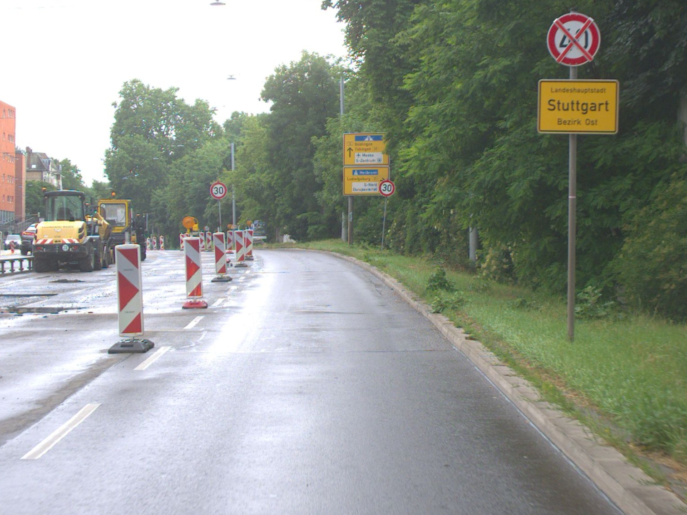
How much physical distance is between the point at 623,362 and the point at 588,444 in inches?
169

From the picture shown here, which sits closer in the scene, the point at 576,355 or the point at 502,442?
the point at 502,442

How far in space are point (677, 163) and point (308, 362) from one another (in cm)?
1374

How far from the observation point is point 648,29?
27.3m

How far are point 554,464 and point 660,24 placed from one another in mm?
18247

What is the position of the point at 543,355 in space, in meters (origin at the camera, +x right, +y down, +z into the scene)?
(1.97, 0.96, 15.37)

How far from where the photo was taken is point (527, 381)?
13761 millimetres

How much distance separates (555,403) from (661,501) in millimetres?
4173

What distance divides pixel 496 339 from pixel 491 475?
824 cm

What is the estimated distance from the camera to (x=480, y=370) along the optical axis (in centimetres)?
1574

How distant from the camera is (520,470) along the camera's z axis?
9.78 m

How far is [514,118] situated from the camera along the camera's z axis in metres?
29.3

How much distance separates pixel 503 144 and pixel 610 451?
21.9m

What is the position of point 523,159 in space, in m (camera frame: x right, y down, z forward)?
(3.36, -1.82, 28.99)

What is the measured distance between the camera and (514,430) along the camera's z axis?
11.4 m

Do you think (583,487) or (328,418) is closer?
(583,487)

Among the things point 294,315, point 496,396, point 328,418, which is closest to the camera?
point 328,418

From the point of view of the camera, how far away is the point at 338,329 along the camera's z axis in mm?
21241

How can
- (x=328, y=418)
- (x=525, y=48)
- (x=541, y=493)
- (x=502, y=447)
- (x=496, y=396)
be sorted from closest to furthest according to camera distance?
(x=541, y=493)
(x=502, y=447)
(x=328, y=418)
(x=496, y=396)
(x=525, y=48)

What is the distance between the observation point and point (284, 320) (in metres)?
23.2

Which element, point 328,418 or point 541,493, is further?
point 328,418

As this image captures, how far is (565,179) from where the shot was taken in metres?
28.4

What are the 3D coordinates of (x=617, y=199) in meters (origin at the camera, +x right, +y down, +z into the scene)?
(4.94, -1.04, 28.11)
